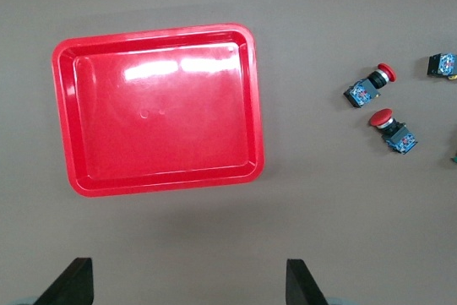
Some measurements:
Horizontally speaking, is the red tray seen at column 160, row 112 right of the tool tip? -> No.
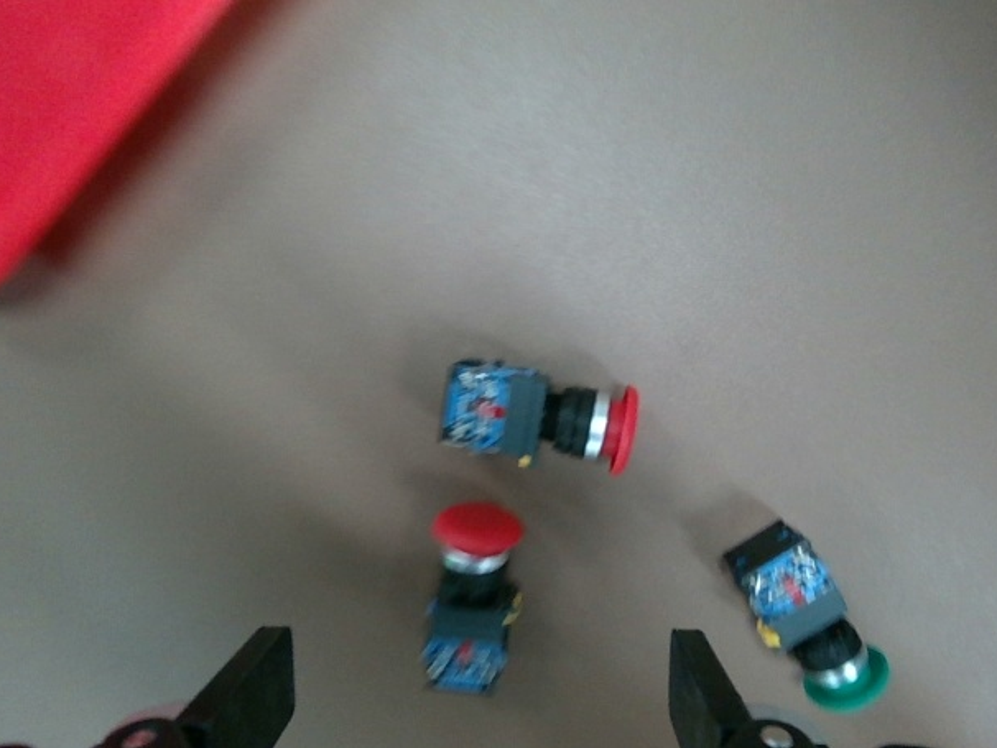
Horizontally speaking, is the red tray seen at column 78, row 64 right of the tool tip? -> No.
